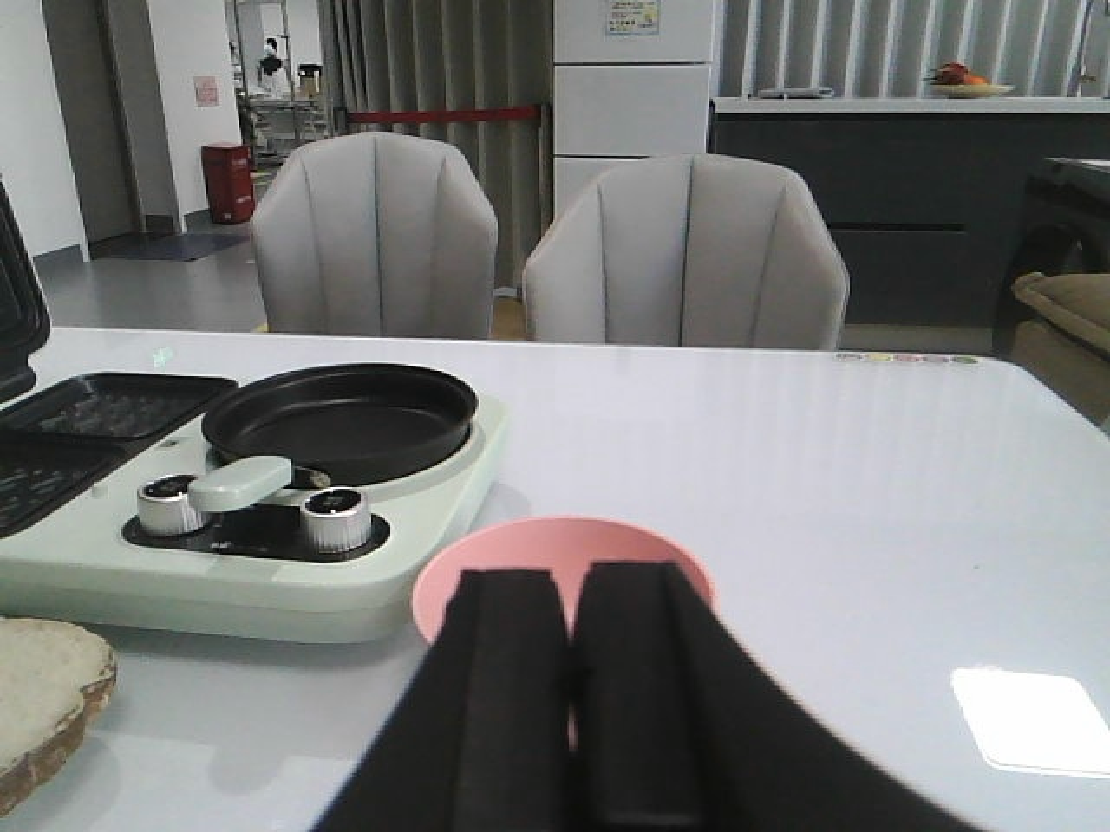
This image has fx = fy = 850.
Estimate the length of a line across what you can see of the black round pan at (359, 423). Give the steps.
Actual size ≈ 15.9 cm
Edge pixels: (202, 424), (469, 424)
Size in the image = 469 - 202 = 267 px
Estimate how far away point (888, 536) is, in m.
0.54
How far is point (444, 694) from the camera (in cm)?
8.5
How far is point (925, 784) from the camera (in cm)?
35.0
